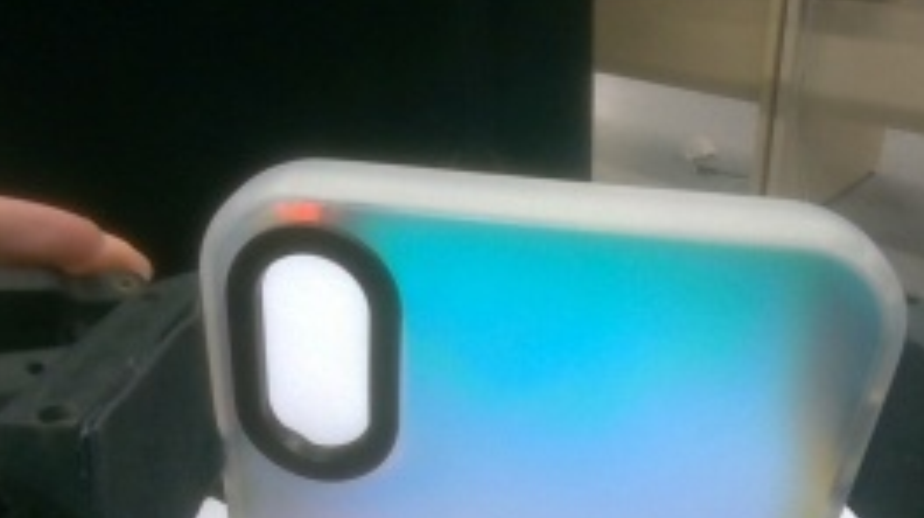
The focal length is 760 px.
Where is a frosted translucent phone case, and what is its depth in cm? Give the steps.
Position in the image: (544, 453)
Edges: (218, 420), (873, 420)
Size in the image = 873 - 218 = 655 px
True size ≈ 6.8 cm
Distance = focal length × true size / size in the image = 760 × 6.8 / 655 = 7.9 cm
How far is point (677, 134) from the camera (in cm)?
240.5
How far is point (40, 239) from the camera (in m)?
0.170
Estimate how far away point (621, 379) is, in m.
0.077
